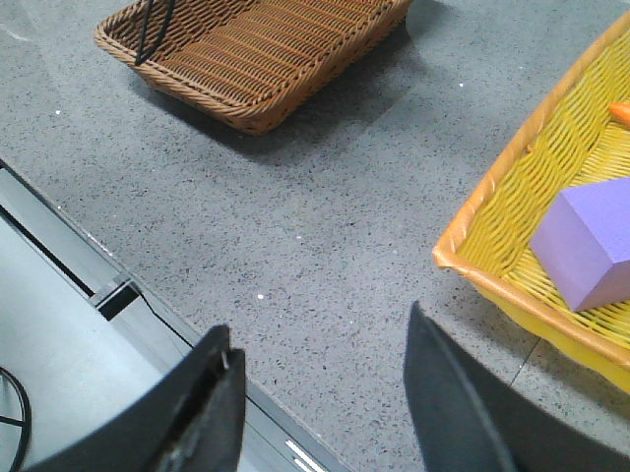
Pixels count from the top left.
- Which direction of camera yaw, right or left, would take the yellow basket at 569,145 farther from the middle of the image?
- Left.
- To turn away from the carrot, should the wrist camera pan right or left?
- Left.
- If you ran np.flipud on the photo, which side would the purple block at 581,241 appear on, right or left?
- Right.
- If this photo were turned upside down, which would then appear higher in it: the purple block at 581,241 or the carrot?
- The purple block.
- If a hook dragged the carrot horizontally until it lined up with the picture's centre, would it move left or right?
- Left.
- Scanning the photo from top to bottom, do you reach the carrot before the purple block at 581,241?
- Yes.
